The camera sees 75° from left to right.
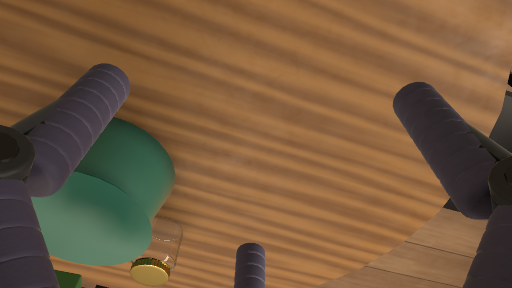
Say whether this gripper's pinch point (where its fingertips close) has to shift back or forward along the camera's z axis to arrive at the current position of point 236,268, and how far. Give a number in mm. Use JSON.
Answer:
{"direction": "forward", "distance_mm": 24}

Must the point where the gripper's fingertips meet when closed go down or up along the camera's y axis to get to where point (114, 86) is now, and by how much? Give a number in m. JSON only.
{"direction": "up", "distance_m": 0.022}

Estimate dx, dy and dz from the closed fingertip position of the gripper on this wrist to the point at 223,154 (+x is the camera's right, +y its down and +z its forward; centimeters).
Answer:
(-6.8, 1.7, 56.6)

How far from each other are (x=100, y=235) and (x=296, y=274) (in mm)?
554

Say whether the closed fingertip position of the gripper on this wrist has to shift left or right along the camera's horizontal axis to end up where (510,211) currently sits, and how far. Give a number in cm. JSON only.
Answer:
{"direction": "right", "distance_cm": 4.8}

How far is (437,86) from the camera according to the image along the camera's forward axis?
59.3cm

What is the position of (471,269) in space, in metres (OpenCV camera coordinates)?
(0.041, 0.024, 0.063)

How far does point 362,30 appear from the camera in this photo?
1.764 feet

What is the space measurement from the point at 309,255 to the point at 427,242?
1.525m

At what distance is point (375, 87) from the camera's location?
23.50 inches

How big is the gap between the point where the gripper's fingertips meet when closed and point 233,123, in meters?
0.523

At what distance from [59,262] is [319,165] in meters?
0.775

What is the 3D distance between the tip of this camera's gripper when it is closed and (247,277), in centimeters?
5.5

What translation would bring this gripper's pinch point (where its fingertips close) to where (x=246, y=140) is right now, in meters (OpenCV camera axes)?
(-0.020, -0.012, 0.543)

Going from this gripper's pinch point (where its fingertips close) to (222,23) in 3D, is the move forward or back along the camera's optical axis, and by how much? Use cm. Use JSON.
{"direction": "forward", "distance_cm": 40.6}

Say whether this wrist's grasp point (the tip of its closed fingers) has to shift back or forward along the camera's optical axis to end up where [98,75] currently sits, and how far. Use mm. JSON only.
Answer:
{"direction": "back", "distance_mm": 31}

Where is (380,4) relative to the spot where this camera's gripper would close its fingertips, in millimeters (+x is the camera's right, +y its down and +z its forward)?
(189, -217, 384)

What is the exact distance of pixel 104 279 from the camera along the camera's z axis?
3.238ft

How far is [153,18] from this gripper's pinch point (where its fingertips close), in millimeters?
481

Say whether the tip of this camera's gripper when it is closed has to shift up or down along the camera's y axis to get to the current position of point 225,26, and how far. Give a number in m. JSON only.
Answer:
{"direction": "up", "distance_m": 0.193}
